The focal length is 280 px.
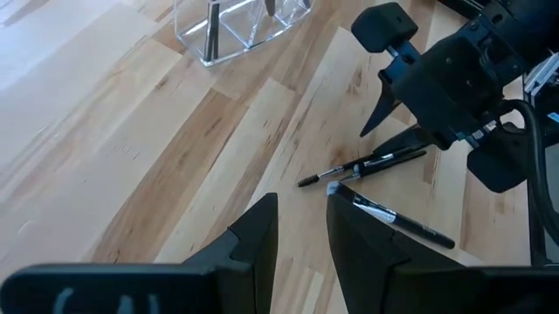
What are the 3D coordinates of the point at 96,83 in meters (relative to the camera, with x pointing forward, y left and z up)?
(0.256, 0.169, 0.070)

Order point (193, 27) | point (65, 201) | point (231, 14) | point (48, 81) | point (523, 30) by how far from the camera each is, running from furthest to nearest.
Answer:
point (231, 14) > point (193, 27) > point (48, 81) > point (65, 201) > point (523, 30)

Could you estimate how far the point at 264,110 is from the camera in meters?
0.30

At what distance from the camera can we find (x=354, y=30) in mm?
253

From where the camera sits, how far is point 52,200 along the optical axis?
0.687ft

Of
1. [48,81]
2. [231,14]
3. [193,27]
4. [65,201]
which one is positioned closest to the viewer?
[65,201]

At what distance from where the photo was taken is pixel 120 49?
0.28 metres

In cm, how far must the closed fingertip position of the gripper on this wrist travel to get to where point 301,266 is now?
15.2

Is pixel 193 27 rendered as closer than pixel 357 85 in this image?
Yes

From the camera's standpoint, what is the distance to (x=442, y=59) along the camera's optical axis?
0.21 metres

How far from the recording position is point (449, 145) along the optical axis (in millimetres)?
242

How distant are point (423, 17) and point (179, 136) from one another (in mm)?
440

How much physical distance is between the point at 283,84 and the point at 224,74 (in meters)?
0.07

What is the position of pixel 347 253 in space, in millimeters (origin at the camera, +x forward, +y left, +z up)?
(83, -19, -28)

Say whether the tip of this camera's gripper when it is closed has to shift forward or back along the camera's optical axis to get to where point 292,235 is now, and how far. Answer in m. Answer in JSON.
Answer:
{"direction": "forward", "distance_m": 0.141}

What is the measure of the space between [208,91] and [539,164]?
0.28 metres

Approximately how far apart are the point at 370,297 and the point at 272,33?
0.34 metres

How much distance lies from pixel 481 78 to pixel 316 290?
0.21 m

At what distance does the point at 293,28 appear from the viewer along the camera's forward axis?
0.36 metres

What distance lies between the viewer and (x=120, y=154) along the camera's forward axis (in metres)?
0.24

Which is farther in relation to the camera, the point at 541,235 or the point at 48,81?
the point at 541,235

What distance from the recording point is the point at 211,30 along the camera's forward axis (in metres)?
0.28

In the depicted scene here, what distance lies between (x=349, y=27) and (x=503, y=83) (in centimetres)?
23.9

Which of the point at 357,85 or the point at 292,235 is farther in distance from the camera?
the point at 357,85

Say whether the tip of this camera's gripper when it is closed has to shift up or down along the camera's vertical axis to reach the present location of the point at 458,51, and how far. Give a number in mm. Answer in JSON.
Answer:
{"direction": "up", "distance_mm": 99}

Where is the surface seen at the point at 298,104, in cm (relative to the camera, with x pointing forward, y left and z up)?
(31.3, -1.9, 6.1)

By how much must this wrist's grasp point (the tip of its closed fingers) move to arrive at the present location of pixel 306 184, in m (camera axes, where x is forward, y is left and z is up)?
(0.164, -0.014, -0.005)
